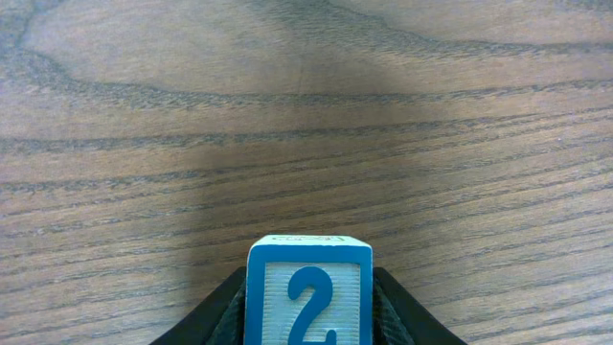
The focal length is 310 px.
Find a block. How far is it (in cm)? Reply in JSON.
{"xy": [309, 271], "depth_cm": 7.3}
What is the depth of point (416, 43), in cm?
11.7
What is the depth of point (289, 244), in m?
0.075
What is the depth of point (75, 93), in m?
0.110
